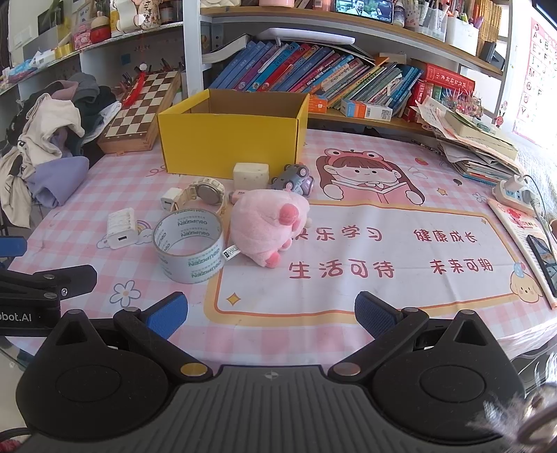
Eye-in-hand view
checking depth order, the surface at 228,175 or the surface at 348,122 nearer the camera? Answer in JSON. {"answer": "surface at 228,175"}
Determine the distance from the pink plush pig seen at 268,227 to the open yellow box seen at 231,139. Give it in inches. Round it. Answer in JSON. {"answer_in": 8}
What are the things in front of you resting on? A table with a pink checked tablecloth
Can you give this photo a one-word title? Workspace
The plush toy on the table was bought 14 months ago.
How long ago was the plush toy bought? The plush toy was bought 14 months ago.
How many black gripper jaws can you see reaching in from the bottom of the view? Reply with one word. Two
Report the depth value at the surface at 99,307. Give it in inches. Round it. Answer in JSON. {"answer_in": 10}
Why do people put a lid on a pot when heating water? A lid traps the heat, so the water boils sooner.
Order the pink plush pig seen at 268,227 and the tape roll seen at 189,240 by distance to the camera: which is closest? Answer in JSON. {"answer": "pink plush pig"}
